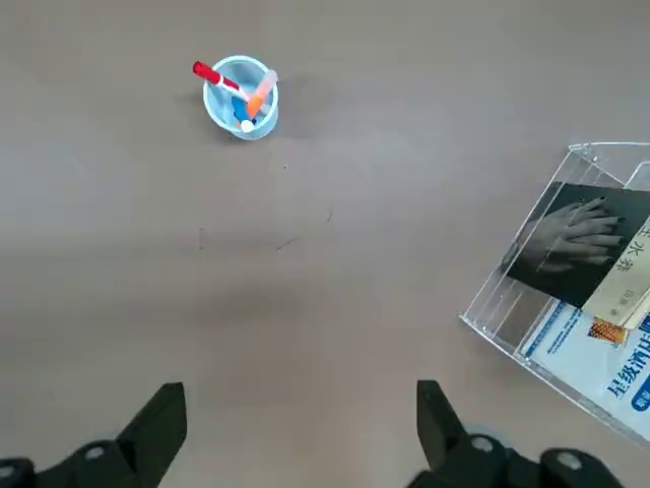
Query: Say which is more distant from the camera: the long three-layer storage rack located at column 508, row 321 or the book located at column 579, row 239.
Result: The long three-layer storage rack sits farther back.
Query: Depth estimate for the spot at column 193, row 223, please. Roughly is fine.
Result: Depth: 591 mm.
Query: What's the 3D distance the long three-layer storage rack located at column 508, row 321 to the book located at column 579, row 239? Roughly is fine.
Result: About 179 mm.
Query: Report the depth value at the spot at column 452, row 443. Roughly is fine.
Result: Maybe 102 mm.
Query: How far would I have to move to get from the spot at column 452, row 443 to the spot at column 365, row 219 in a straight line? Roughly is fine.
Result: It's about 508 mm.
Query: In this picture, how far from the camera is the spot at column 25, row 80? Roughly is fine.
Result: 555 mm from the camera.
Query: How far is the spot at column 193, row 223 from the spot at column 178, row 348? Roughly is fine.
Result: Roughly 199 mm.
